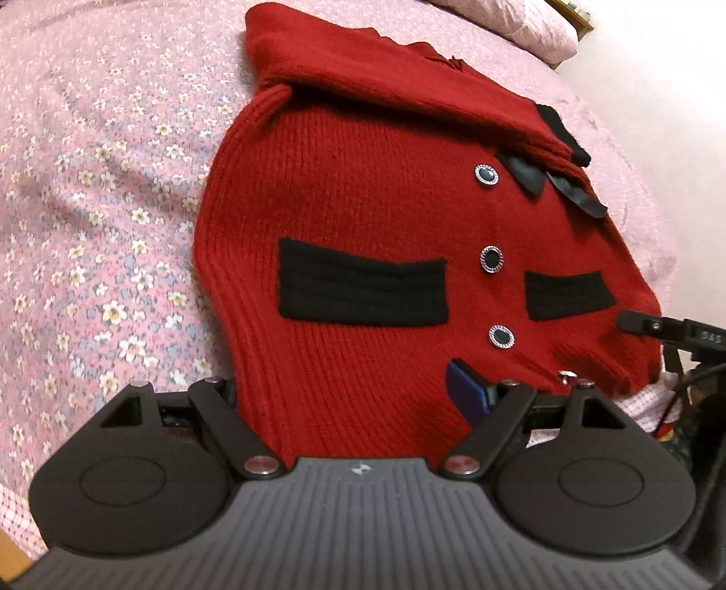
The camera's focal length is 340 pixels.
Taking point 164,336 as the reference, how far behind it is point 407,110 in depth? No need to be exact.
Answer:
That's about 10 centimetres.
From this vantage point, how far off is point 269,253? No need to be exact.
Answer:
18 centimetres or so.
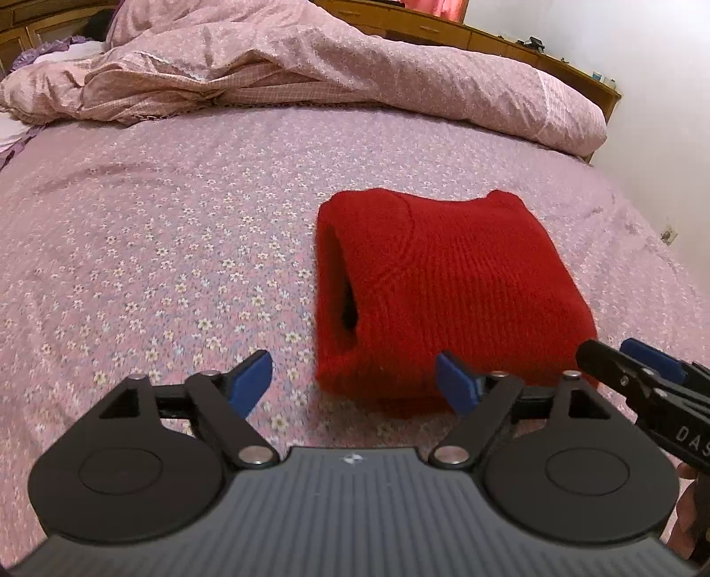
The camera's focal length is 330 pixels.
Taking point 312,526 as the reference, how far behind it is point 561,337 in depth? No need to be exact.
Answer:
That's about 14 centimetres.
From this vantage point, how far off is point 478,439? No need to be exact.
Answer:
6 centimetres or so.
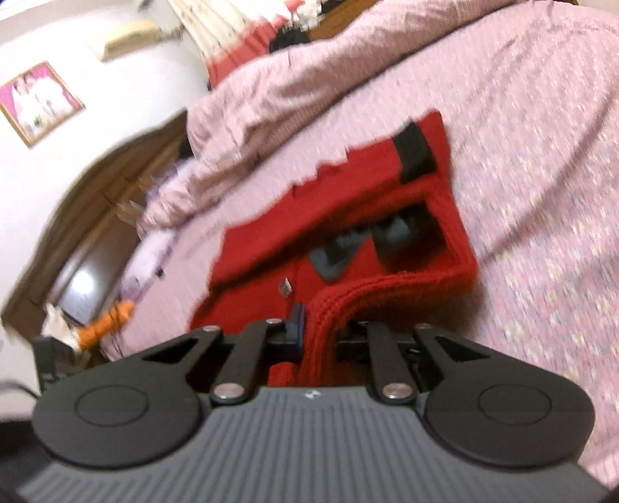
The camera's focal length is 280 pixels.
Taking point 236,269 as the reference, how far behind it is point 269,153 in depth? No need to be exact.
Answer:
That's about 47 centimetres.
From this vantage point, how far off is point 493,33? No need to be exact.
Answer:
41 centimetres or so.
